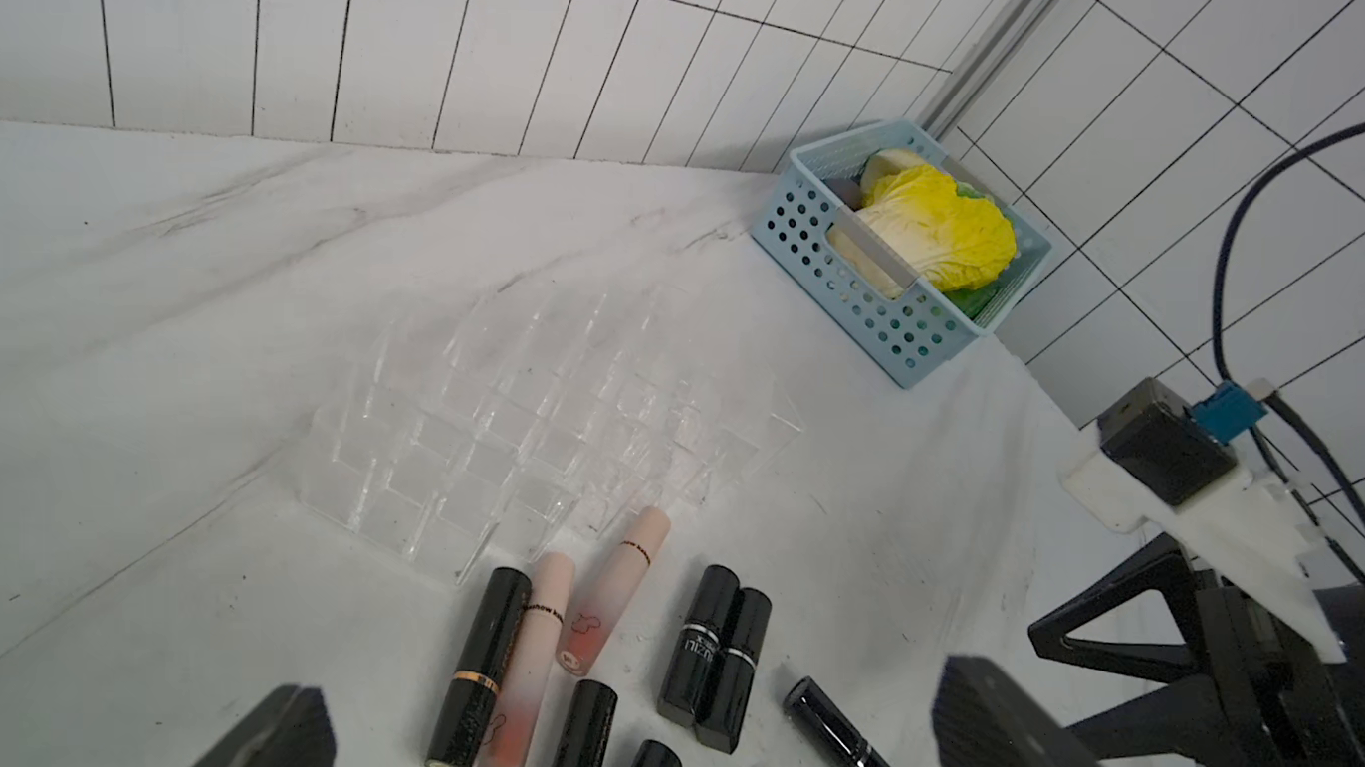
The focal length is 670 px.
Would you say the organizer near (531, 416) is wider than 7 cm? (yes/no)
Yes.
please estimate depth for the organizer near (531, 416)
Around 38.7 cm.
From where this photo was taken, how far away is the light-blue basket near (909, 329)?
Around 53.1 cm.
